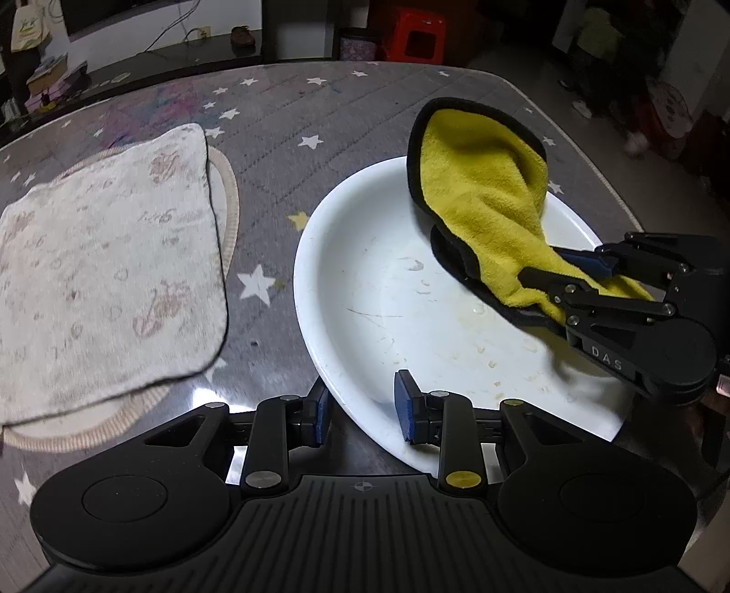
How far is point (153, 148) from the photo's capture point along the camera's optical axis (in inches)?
10.77

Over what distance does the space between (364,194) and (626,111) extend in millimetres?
3622

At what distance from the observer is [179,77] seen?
3.946ft

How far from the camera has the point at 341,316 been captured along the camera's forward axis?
0.17 m

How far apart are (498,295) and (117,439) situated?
249mm

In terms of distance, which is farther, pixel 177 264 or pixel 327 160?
pixel 327 160

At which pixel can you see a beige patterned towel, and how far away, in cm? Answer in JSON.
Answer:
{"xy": [105, 265], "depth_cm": 20.6}

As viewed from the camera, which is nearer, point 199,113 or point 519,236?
point 519,236

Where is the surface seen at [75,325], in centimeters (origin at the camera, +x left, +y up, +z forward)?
(20.5, -1.9, 17.8)

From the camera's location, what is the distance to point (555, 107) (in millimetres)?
2052

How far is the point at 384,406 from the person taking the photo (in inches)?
5.61

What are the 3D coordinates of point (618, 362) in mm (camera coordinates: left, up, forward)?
(-119, -30, 125)

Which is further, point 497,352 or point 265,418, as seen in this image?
point 497,352

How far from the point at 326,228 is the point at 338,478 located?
0.14 m

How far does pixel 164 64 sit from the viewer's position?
1222mm

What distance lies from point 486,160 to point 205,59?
5.664ft

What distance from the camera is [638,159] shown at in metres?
1.96

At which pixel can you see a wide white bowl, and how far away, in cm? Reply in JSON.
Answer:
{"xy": [374, 292], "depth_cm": 20.4}

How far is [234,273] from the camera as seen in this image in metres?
0.21
